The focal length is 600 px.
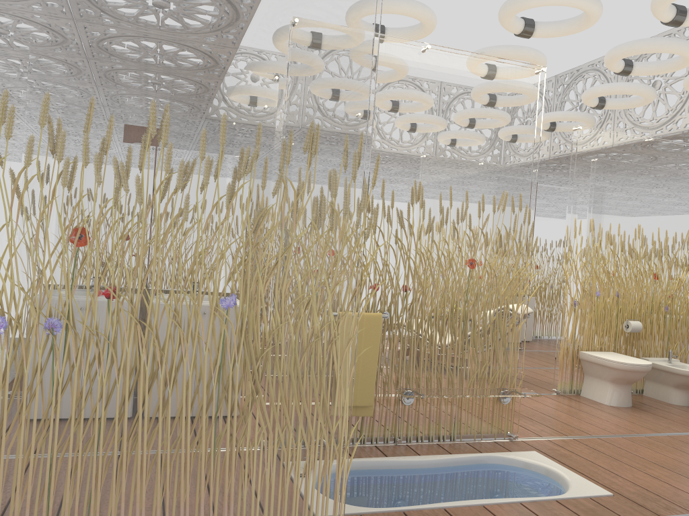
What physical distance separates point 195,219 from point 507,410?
2.81 m

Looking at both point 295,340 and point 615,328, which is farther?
point 615,328

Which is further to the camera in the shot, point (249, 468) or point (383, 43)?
point (383, 43)

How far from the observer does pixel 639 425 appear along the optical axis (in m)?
4.83

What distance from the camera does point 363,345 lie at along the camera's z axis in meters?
3.68

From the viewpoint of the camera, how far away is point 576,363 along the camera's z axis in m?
5.80

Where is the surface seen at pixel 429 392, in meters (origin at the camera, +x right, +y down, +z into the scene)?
(0.53, 0.84, 3.74)

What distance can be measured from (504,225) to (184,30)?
2592 millimetres

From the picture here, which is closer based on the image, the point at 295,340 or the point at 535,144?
the point at 295,340

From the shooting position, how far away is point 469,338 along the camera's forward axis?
4.00 meters

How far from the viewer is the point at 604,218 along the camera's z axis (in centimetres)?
585

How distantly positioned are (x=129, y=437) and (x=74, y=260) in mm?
665

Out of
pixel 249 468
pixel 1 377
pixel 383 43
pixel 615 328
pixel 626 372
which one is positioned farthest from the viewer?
pixel 615 328

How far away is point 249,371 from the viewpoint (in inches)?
90.0

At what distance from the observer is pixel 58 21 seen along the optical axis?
2042mm

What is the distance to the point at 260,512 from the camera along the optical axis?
2317 millimetres

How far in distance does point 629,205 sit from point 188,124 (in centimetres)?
507

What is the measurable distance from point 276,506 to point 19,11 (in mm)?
2010

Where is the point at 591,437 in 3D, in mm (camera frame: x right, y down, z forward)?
(1823, 1325, 4411)

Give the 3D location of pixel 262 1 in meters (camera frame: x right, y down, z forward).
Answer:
(-0.31, -0.97, 2.26)

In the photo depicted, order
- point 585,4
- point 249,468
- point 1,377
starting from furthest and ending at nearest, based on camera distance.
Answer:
point 585,4 → point 249,468 → point 1,377

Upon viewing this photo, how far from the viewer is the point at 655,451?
13.6 feet

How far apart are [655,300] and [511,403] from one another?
286cm
